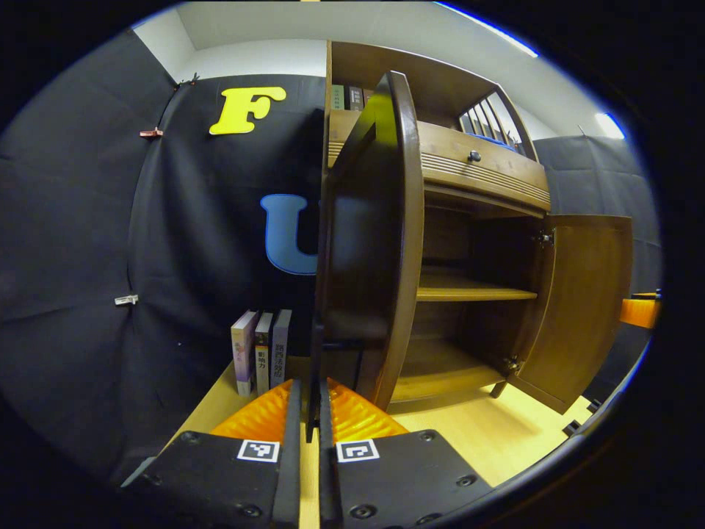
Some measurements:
camera to the spot at pixel (407,358) distance pls
Write numbers in words.
sixty-eight centimetres
Find the distance between the spot at pixel (476,226) and the spot at pixel (122,256). Write numbers in words.
one hundred twenty-five centimetres
If I drew a straight line from the spot at pixel (351,425) to the spot at pixel (407,358), how long would it be? Write numbers in words.
sixty-eight centimetres
Estimate how far the spot at pixel (194,184) lies from the spot at pixel (118,211) in the physical scene. Write numbers in words.
thirty centimetres
Which of the spot at pixel (351,425) and the spot at pixel (194,184) is at the greater distance from the camera?
the spot at pixel (194,184)
